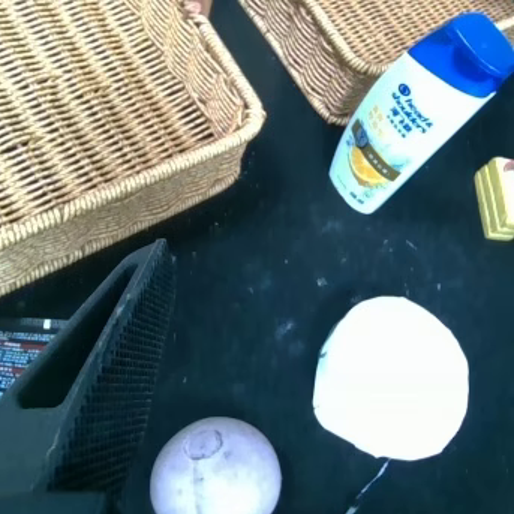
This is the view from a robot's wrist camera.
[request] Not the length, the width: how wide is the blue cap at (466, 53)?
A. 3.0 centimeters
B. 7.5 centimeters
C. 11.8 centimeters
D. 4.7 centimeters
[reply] D. 4.7 centimeters
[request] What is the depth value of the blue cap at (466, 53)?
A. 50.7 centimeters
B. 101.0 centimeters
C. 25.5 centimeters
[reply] C. 25.5 centimeters
